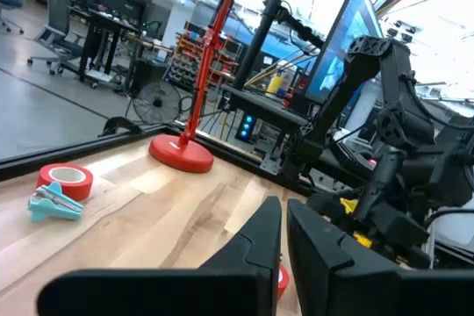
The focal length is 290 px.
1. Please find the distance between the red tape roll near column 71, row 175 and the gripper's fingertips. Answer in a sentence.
From the fingertips, the distance to the red tape roll near column 71, row 175 comes to 38.7 centimeters.
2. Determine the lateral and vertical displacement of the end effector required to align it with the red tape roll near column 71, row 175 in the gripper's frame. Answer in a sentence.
The alignment correction needed for the red tape roll near column 71, row 175 in the end effector's frame is 26.9 centimeters to the left and 9.6 centimeters down.
